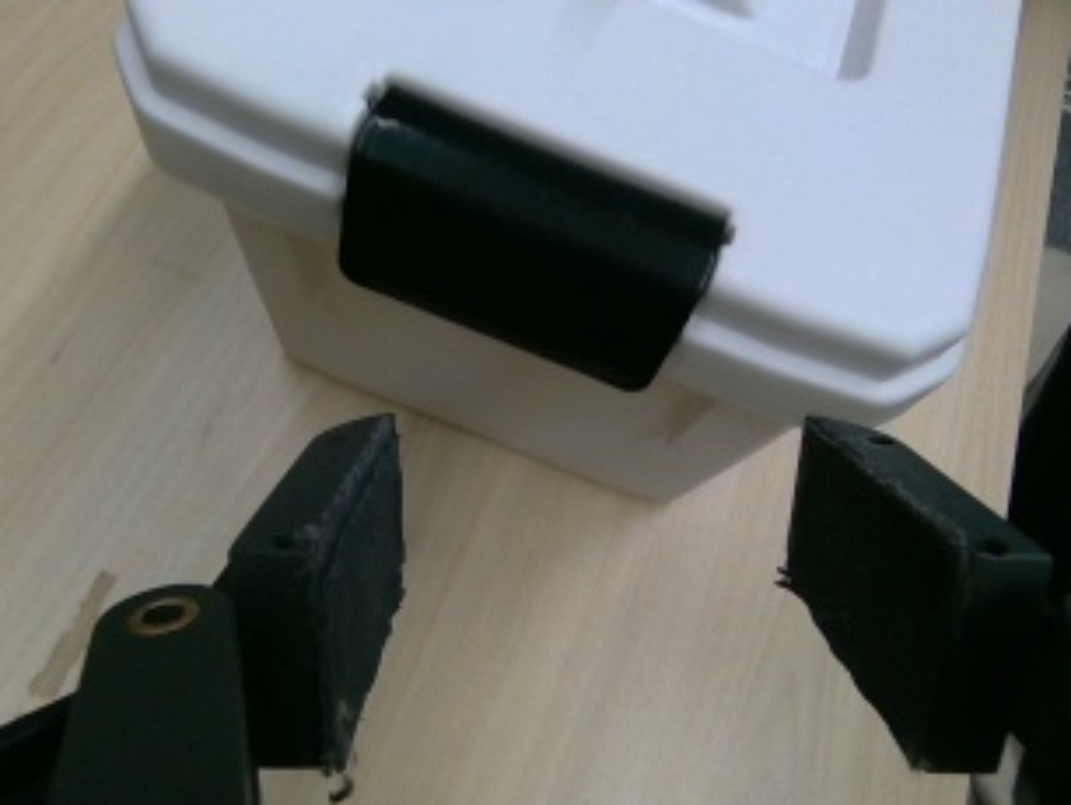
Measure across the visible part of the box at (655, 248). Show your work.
Real size ≈ 17.0 cm
Edge pixels: (243, 248), (985, 248)
Size in pixels = 985 - 243 = 742 px
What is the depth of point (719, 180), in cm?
14.2
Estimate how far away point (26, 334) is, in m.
0.261
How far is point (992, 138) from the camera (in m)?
0.157
